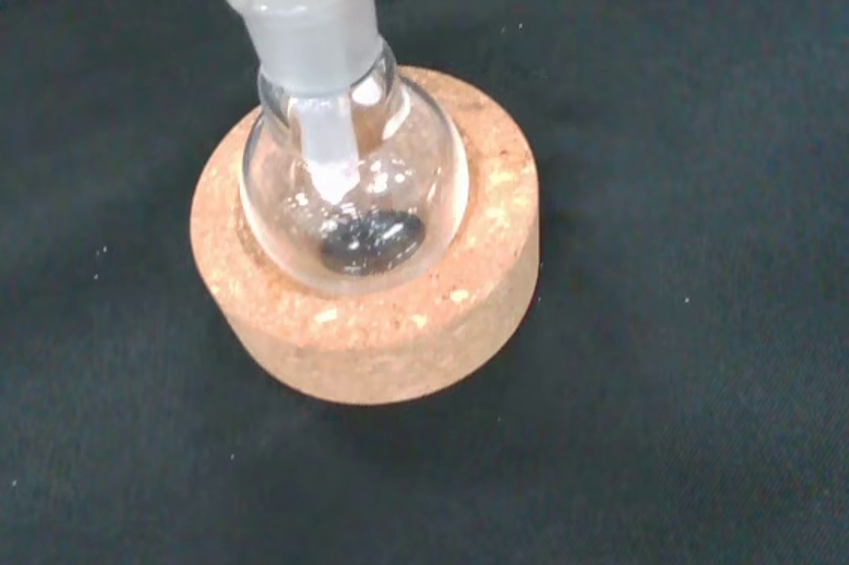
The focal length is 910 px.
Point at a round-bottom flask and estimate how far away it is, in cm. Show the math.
Pixel: (357, 222)
Endpoints: (242, 200), (463, 149)
Apparent size = √((463 − 242)² + (200 − 149)²) = 227 px
Actual size ≈ 4.8 cm
Depth = focal length × actual size / apparent size = 910 × 4.8 / 227 = 19.2 cm
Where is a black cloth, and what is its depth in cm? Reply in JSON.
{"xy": [114, 492], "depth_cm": 20.7}
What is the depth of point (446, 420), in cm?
20.3
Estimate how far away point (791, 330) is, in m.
0.201
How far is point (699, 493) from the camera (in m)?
0.186
